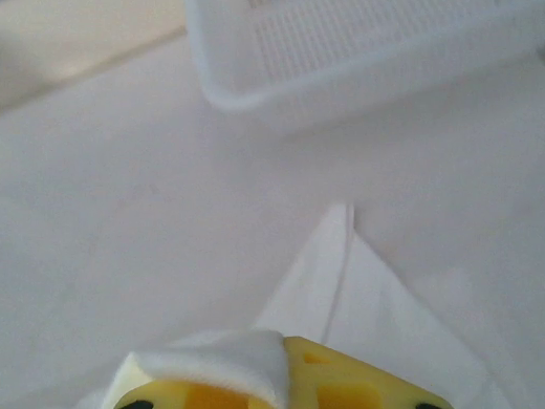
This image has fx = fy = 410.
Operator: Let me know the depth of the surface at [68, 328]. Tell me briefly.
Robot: I'd estimate 392 millimetres.
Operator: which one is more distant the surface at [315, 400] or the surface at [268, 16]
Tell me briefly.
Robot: That's the surface at [268, 16].
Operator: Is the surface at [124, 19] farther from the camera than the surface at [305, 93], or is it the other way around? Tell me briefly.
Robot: The surface at [124, 19].
